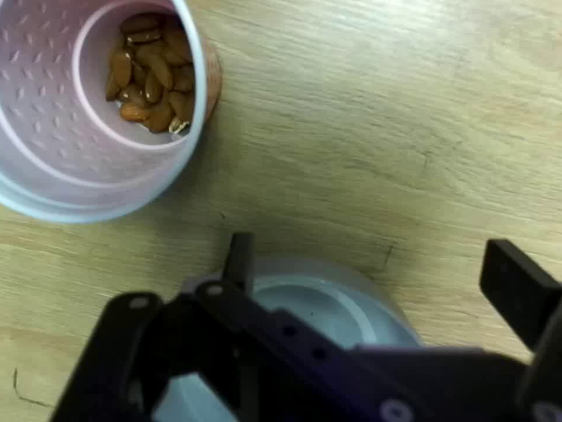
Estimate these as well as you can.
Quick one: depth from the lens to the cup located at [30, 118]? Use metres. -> It's about 0.176 m away.
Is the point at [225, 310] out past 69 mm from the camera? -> Yes
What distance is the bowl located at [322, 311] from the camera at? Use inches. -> I'd estimate 10.3 in.
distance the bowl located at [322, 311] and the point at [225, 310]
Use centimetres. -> Around 16.6 cm, point to point.
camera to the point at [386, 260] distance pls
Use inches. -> Roughly 10.6 in.
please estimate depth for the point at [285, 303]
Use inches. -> About 10.2 in from the camera.
